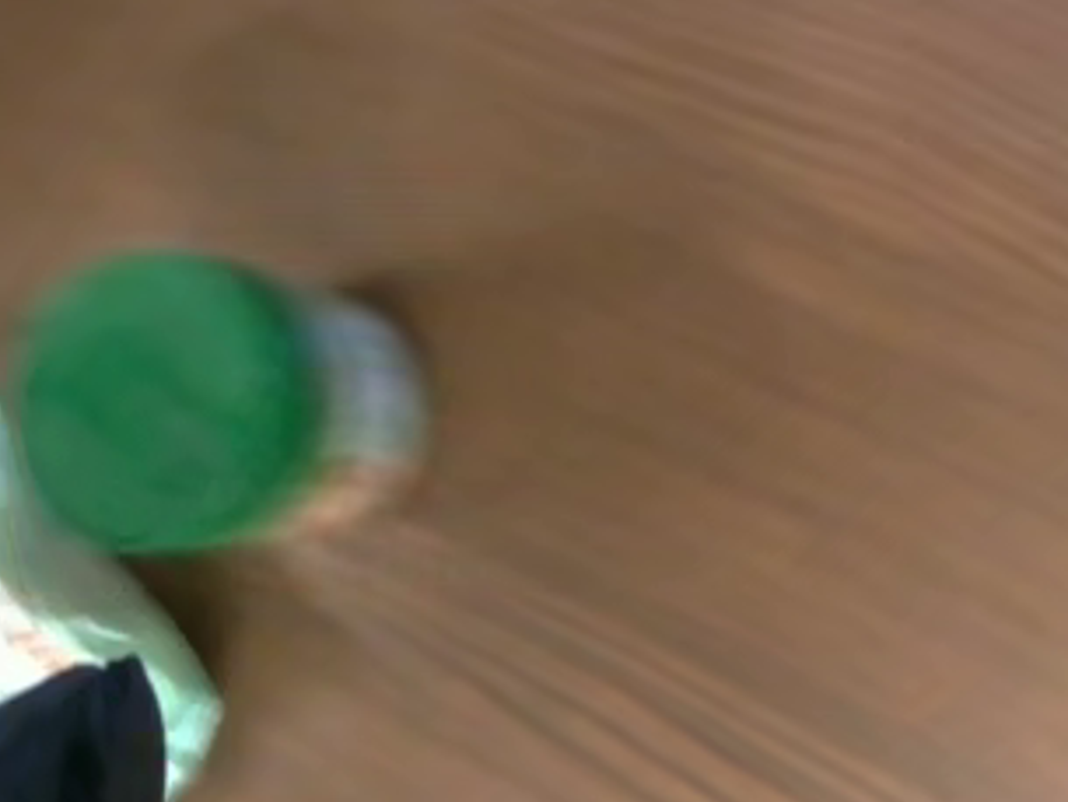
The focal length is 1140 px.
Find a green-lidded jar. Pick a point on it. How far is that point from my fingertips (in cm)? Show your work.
Where the fingertips would meet: pixel (666, 738), depth ≈ 9.5 cm
Green-lidded jar: pixel (215, 390), depth ≈ 24.2 cm
Ahead = object depth − fingertip depth = 24.2 − 9.5 = 14.7 cm
Right of the fingertips ≈ -9.7 cm
Down from the fingertips ≈ -2.0 cm
Distance = √(ahead² + right² + down²) = √(14.7² + (-9.7)² + (-2.0)²) = 17.7 cm
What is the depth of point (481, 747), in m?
0.307
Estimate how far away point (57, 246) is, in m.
0.349
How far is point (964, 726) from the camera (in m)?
0.284
